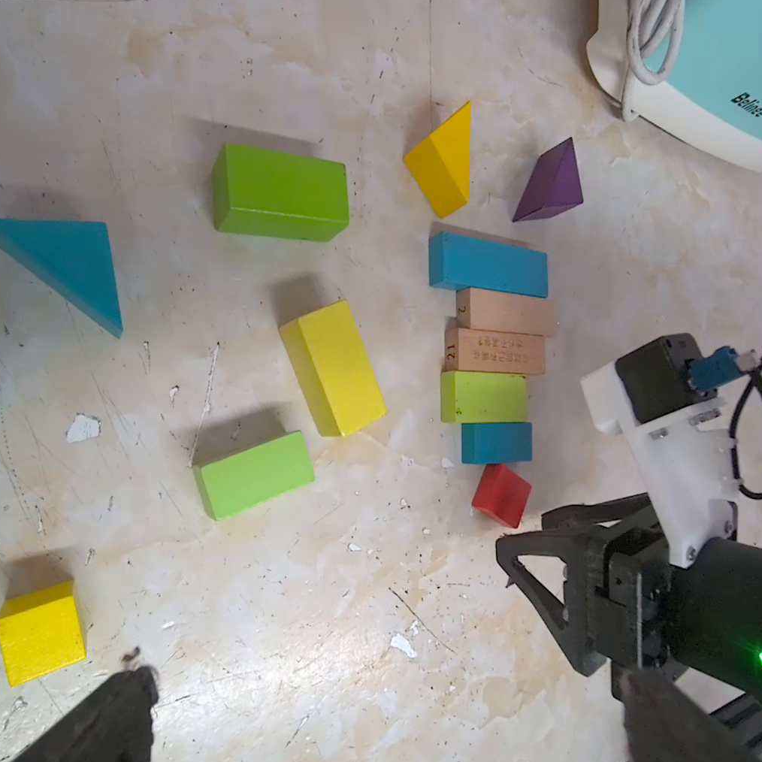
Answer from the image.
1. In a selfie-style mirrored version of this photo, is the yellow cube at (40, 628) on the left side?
no
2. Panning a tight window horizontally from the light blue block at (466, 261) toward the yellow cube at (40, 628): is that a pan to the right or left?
left
